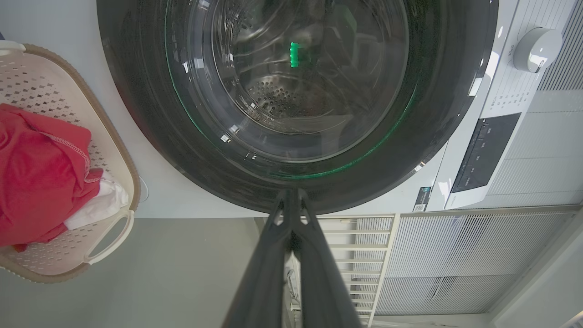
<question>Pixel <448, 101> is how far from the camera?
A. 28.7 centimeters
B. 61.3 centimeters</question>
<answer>A. 28.7 centimeters</answer>
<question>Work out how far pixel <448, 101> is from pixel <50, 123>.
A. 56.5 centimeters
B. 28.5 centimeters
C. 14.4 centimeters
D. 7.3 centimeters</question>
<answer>A. 56.5 centimeters</answer>
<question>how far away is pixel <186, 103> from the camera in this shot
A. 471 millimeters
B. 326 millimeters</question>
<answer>B. 326 millimeters</answer>
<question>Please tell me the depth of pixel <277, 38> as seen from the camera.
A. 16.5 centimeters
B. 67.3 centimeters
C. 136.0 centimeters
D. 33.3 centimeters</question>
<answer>D. 33.3 centimeters</answer>
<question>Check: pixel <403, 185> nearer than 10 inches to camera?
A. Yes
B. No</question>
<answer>B. No</answer>
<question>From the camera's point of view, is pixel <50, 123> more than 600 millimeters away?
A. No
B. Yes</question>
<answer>A. No</answer>
